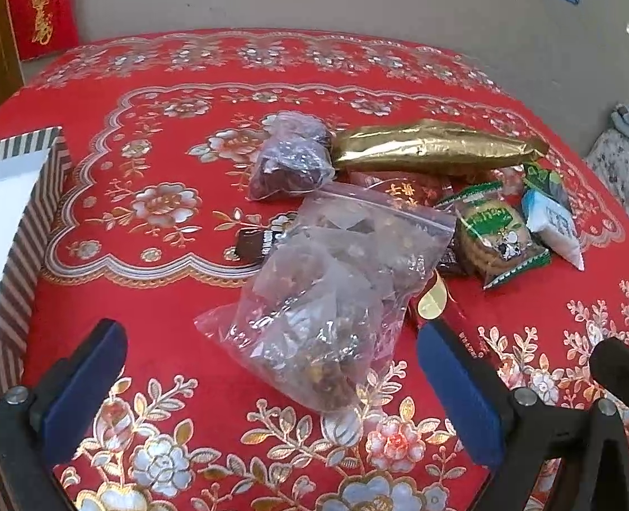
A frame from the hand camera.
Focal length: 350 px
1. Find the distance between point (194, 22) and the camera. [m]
0.504
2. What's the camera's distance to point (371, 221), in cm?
17.8
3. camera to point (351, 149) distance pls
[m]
0.238
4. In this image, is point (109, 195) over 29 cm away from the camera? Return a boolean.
False
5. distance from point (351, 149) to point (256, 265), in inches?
4.4
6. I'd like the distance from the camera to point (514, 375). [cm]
16.3
